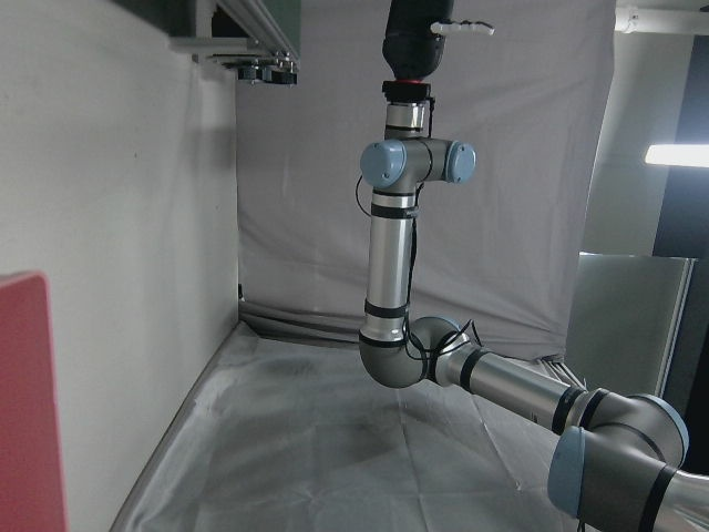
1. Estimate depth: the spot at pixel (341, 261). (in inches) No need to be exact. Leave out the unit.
52
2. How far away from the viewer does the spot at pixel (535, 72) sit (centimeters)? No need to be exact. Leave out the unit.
121
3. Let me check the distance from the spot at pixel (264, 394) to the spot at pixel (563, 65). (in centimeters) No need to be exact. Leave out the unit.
102
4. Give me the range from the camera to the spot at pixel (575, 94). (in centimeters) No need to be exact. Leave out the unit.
124
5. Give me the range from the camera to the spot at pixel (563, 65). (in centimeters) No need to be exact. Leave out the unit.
122
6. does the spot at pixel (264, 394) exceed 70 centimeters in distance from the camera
yes
